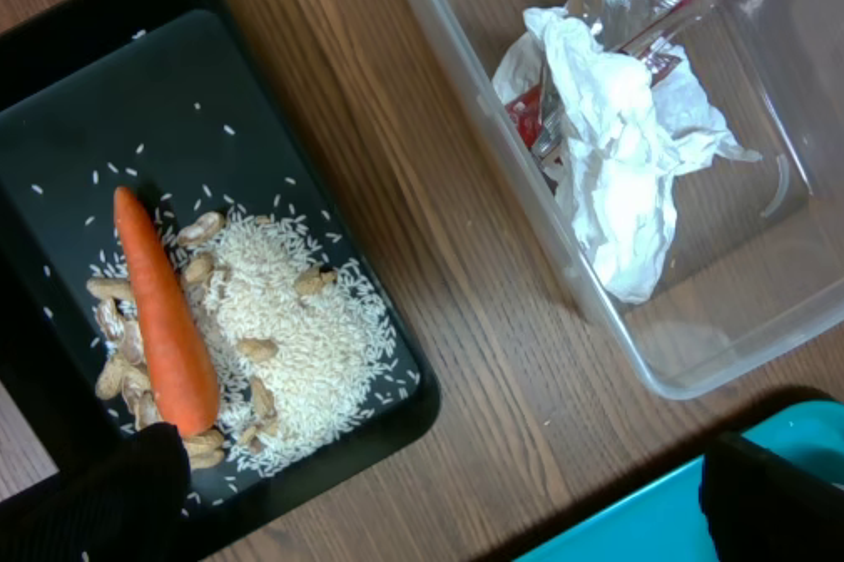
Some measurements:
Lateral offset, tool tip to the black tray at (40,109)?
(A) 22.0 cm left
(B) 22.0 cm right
A
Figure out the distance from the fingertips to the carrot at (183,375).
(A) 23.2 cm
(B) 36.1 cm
A
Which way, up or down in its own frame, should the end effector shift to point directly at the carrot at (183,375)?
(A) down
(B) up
A
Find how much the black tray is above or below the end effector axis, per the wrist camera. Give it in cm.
1.9 cm up
